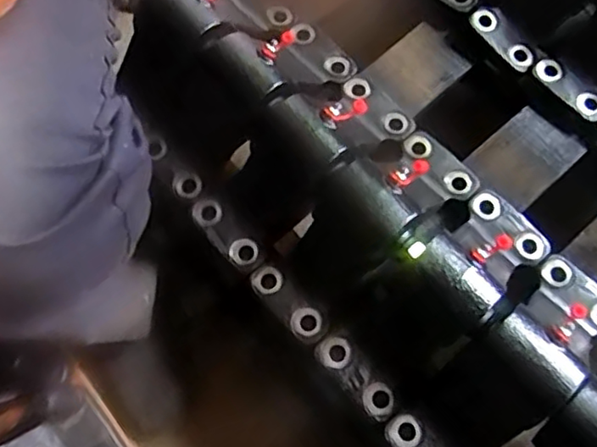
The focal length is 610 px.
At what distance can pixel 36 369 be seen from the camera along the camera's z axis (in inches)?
18.26

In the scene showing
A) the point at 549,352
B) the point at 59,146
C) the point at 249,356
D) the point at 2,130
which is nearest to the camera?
the point at 2,130

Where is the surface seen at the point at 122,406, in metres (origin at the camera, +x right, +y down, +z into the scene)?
(-0.166, 0.173, 0.573)

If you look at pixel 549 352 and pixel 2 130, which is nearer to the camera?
pixel 2 130

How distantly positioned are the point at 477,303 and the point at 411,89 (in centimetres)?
25.9

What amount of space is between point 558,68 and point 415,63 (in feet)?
0.458

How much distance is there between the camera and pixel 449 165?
0.565 metres

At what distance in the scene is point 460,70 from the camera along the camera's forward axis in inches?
24.25

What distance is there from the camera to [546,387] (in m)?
0.439

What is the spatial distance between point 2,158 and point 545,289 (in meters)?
0.443

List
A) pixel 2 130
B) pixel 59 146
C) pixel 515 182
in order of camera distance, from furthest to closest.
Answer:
pixel 515 182 > pixel 59 146 > pixel 2 130

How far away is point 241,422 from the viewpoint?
24.35 inches

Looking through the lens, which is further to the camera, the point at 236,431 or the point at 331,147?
the point at 236,431

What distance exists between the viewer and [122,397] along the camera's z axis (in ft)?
1.895

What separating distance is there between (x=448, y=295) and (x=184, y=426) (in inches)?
12.52

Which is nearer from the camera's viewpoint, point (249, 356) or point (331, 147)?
point (331, 147)

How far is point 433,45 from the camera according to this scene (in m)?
0.630

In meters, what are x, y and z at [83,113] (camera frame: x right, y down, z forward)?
(-0.098, -0.050, 0.277)

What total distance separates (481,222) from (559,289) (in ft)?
0.283

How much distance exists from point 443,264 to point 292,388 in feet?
0.774

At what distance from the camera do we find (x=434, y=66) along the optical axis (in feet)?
2.047

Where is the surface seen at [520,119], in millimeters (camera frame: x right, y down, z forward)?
(218, -102, 598)

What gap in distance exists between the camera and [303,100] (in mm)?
529
